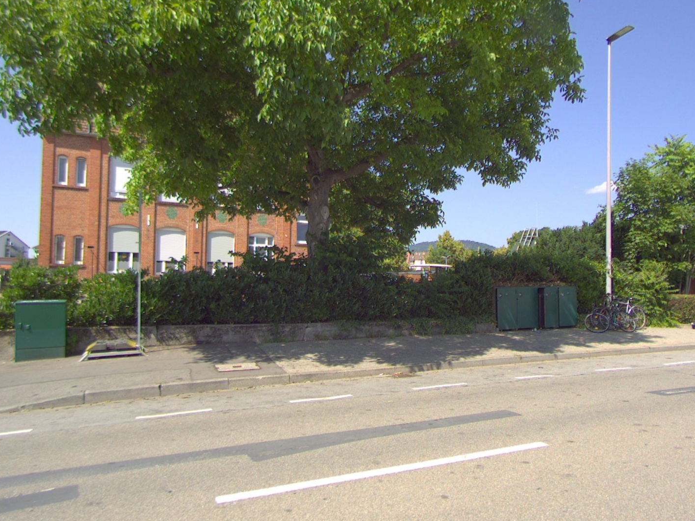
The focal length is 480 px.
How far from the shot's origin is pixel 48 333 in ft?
29.5

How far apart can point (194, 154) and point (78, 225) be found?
854 inches

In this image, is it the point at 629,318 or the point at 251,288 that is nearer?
the point at 251,288

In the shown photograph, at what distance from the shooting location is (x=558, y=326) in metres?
14.3

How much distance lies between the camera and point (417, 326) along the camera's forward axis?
12.5 meters

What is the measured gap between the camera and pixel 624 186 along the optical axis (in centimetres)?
1833

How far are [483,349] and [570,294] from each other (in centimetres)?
609

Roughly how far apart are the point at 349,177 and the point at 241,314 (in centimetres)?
606

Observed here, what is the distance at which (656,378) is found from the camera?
7500 mm

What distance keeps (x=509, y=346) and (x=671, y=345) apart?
15.1 ft

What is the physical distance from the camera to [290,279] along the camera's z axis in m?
11.4

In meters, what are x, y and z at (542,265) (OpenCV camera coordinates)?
(6.04, 0.15, 14.82)

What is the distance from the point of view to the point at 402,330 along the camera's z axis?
1237cm

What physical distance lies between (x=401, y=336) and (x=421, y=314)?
1336 mm

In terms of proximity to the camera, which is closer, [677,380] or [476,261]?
[677,380]

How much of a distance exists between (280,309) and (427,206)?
6.27 meters

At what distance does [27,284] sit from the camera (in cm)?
922

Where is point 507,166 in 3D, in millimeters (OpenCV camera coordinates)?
(4821, -2710, 14433)

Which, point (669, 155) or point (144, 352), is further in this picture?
point (669, 155)

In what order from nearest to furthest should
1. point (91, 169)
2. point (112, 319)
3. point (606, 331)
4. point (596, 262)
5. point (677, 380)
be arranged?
point (677, 380)
point (112, 319)
point (606, 331)
point (596, 262)
point (91, 169)

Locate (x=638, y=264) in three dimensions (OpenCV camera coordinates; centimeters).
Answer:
(1091, 13, 1785)

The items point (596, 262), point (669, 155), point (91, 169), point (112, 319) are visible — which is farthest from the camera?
point (91, 169)

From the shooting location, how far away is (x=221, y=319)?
35.4 feet
